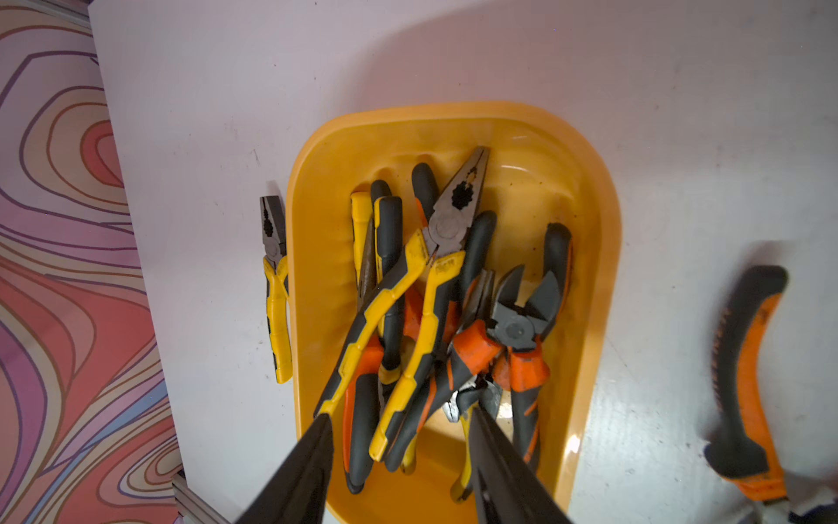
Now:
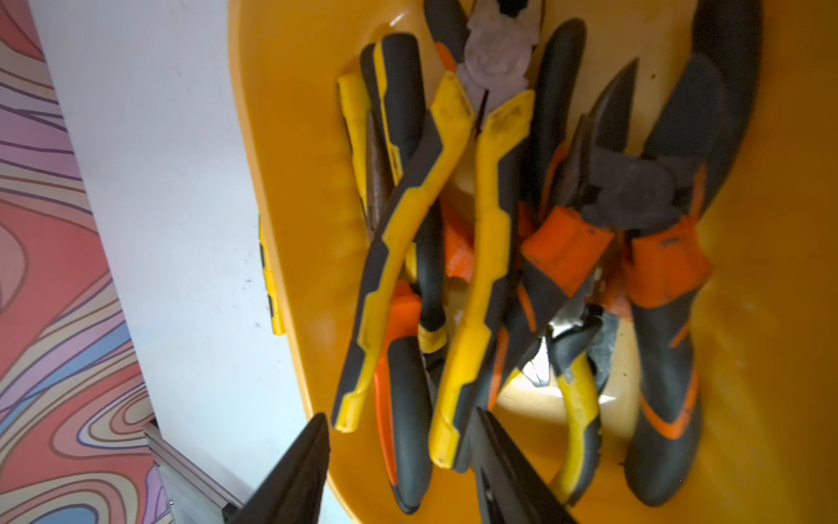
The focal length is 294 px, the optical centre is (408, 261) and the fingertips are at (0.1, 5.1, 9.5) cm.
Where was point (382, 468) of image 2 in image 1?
[341, 459]
